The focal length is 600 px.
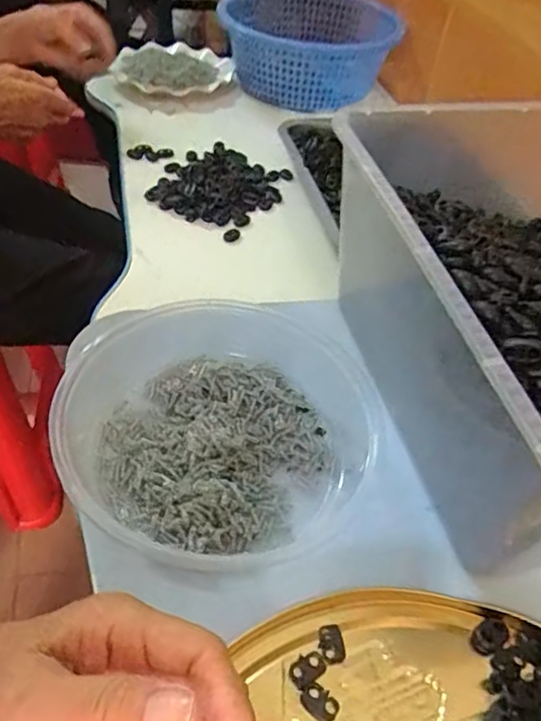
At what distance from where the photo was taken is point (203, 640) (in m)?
0.220

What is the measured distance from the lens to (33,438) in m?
1.033

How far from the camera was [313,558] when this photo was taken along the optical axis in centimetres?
34.3

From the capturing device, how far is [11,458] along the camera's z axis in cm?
100.4

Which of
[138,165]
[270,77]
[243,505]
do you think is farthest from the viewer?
[270,77]

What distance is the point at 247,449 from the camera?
370mm

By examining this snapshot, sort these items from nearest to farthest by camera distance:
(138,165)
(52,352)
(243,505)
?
(243,505), (138,165), (52,352)

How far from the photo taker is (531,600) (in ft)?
1.108

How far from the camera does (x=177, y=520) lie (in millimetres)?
333

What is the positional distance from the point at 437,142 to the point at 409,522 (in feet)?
1.284

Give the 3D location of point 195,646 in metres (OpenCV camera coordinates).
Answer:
(-0.028, 0.106, 0.218)

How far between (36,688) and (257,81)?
0.917 m

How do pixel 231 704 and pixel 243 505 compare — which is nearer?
pixel 231 704

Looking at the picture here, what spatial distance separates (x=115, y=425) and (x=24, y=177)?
65.2 centimetres

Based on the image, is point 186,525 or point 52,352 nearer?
point 186,525

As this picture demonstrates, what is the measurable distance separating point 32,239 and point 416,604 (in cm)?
71.5

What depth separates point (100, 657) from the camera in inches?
8.64

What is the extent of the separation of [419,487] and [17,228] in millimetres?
689

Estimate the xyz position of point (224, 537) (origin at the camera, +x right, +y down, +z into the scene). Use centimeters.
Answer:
(-2.6, 10.0, 33.5)

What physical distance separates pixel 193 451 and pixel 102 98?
2.383ft

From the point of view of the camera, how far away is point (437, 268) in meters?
0.298

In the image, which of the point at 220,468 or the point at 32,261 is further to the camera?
the point at 32,261

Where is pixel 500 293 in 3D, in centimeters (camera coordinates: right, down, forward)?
(11.3, -3.3, 29.8)
